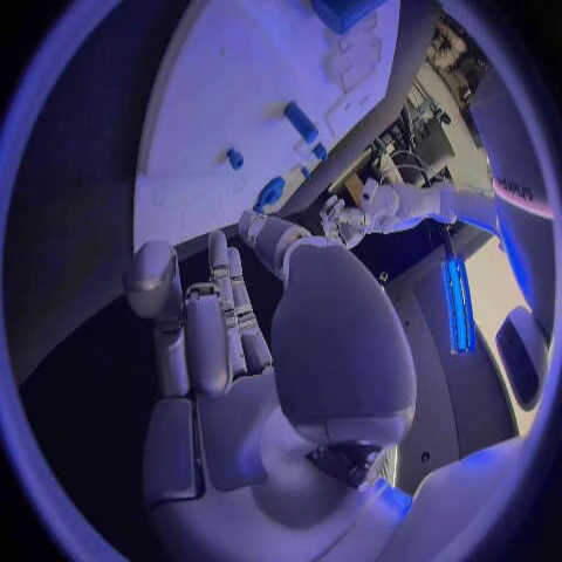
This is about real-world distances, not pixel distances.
[INFO] point (149, 223) → point (351, 130) length: 0.44 m
[INFO] distance between point (190, 130) and point (310, 138): 0.11 m
[INFO] point (189, 267) depth estimate: 0.28 m
